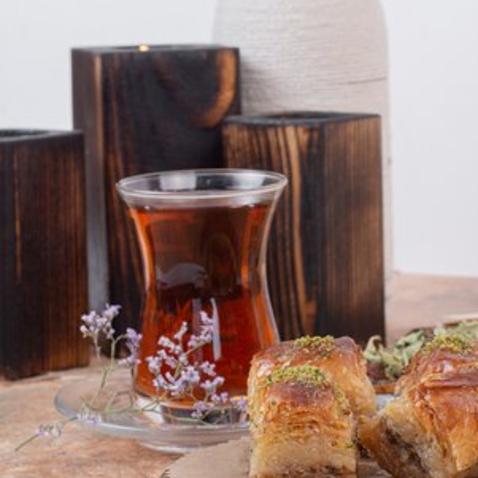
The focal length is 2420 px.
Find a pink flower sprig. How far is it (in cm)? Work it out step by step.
Position in the image: (162, 370)
Edges: (16, 448), (215, 370)
Apparent size = sqrt((215 - 16)**2 + (448 - 370)**2) = 214 px
True size ~ 7.4 cm
Distance from the camera = focal length * true size / apparent size = 2420 * 7.4 / 214 = 83.7 cm
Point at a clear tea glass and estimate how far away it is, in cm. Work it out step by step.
Position in the image: (205, 262)
Edges: (197, 172), (231, 394)
Apparent size = sqrt((231 - 197)**2 + (394 - 172)**2) = 225 px
True size ~ 8.0 cm
Distance from the camera = focal length * true size / apparent size = 2420 * 8.0 / 225 = 86.0 cm
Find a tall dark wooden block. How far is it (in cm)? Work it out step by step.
Position in the image: (142, 140)
Edges: (94, 305), (170, 48)
Apparent size = sqrt((170 - 94)**2 + (305 - 48)**2) = 268 px
True size ~ 11.1 cm
Distance from the camera = focal length * true size / apparent size = 2420 * 11.1 / 268 = 100.2 cm
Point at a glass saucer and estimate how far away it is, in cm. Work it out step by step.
Position in the image: (140, 418)
Edges: (56, 396), (245, 435)
Apparent size = sqrt((245 - 56)**2 + (435 - 396)**2) = 193 px
True size ~ 6.7 cm
Distance from the camera = focal length * true size / apparent size = 2420 * 6.7 / 193 = 84.0 cm
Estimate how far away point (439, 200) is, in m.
1.27
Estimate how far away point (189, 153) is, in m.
1.01
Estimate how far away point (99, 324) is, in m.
0.86
